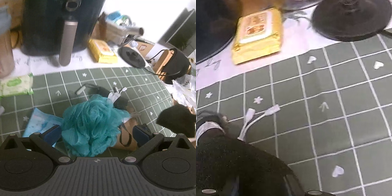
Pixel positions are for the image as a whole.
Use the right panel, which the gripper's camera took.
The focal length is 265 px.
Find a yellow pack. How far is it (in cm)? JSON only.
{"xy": [259, 36], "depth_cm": 44.2}
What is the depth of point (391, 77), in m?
0.332
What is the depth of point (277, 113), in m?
0.379
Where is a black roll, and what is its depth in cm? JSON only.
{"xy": [208, 127], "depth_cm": 35.4}
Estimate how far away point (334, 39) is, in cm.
41.3
